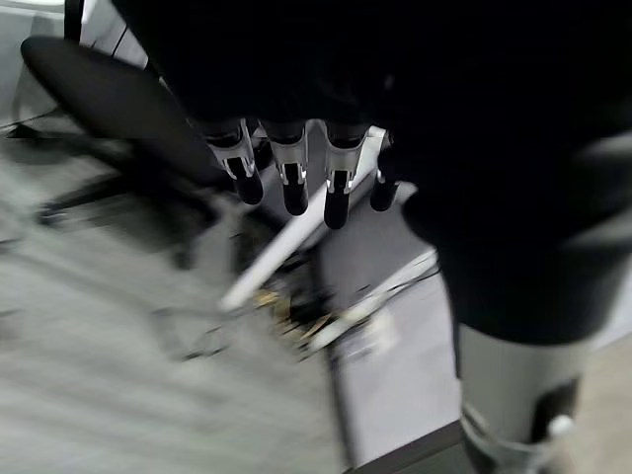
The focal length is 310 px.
**Question:** The spot at pixel (282, 378) to the spot at pixel (455, 291), how far? Give it in centimetres.
**Answer:** Roughly 94.3 cm.

**Question:** How far does the spot at pixel (455, 291) lie from the point of view of this shot? Give it in centimetres.
**Answer:** Roughly 7.0 cm.

**Question:** camera to the spot at pixel (585, 426) distance pls
Give it in centimetres.
**Answer:** Roughly 18.7 cm.

**Question:** Estimate how far from the lens the spot at pixel (420, 226) is. Give it in centimetres.
**Answer:** Roughly 6.6 cm.

**Question:** How far back from the lens is the spot at pixel (87, 231)? Give it in centimetres.
**Answer:** Roughly 78.0 cm.

**Question:** Say how far the spot at pixel (53, 122) is from the spot at pixel (585, 426). Give it in centimetres.
**Answer:** Roughly 129.7 cm.

